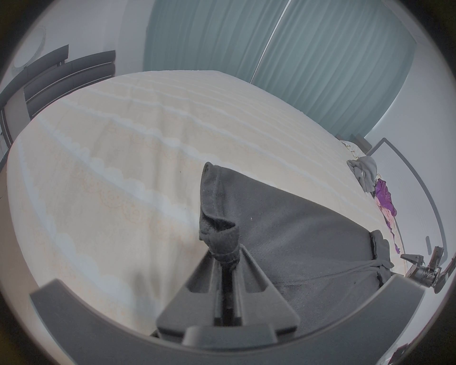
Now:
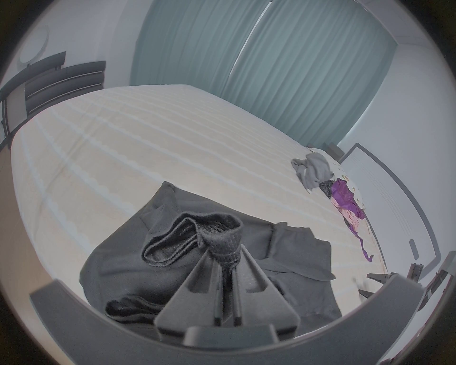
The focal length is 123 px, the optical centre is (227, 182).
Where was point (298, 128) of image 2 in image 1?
[329, 118]
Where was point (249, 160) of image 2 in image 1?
[335, 169]
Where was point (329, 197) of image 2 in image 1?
[373, 196]
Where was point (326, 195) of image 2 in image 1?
[371, 194]
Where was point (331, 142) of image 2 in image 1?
[358, 134]
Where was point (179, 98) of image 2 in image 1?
[232, 86]
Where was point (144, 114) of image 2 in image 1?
[226, 106]
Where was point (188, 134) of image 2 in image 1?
[288, 139]
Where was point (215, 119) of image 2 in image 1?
[283, 115]
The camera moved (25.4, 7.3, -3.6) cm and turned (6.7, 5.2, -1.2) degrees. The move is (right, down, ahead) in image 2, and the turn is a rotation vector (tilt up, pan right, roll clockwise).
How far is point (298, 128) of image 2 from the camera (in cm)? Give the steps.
Match in image 1: (329, 118)
Lens distortion: too large to triangulate
Estimated depth ≈ 139.2 cm
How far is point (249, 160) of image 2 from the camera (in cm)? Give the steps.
Match in image 1: (335, 169)
Lens distortion: too large to triangulate
Estimated depth ≈ 39.2 cm
